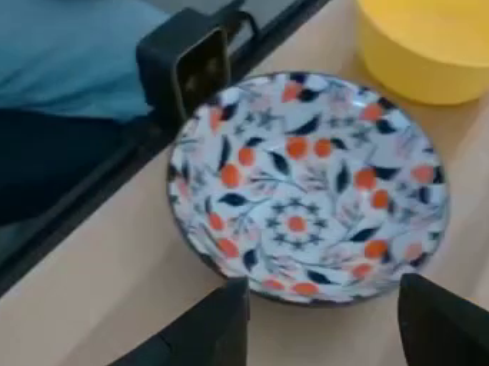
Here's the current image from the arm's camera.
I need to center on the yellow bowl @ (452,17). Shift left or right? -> right
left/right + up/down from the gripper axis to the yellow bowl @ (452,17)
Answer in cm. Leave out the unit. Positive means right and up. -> [11.3, 7.1]
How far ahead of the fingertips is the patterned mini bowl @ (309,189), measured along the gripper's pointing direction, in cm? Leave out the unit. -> 13.9
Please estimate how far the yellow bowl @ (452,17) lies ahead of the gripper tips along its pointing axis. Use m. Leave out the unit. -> 0.257
